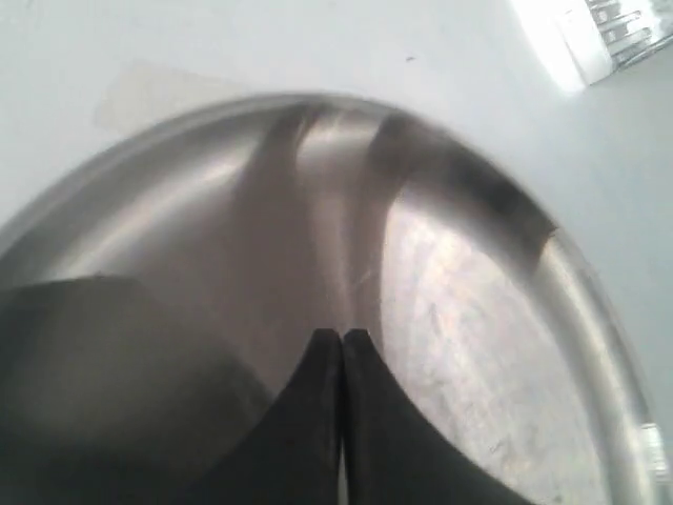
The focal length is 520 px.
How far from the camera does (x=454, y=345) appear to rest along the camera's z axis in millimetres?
177

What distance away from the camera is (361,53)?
0.191 meters

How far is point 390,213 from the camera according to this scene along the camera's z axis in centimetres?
17.6

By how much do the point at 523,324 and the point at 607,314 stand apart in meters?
0.062

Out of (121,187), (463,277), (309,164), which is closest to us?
(121,187)

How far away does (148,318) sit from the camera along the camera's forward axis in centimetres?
12.3

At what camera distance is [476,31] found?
242 millimetres

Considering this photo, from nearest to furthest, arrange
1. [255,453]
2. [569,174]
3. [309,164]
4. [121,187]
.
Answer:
1. [255,453]
2. [121,187]
3. [309,164]
4. [569,174]

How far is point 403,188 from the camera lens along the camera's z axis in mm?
183

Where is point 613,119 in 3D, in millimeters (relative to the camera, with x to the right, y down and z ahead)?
(160, -63, 301)

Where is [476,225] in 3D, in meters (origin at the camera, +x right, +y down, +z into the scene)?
(0.055, -0.001, 0.201)

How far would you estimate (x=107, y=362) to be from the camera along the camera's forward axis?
116 millimetres

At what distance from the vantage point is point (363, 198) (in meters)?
0.171

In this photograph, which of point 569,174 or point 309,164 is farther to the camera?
point 569,174

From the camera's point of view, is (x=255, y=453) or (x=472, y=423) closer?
(x=255, y=453)

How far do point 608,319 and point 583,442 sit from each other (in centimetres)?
6.1

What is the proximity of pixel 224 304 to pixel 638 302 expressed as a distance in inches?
8.58

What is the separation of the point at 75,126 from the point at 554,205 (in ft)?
0.652

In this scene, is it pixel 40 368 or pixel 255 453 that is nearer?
pixel 255 453

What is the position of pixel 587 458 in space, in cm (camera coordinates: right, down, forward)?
(9.6, 8.7, 19.9)

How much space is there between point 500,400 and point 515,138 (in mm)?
117

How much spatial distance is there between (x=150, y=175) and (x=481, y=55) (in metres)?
0.169

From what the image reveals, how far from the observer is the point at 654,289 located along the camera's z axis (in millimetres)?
271
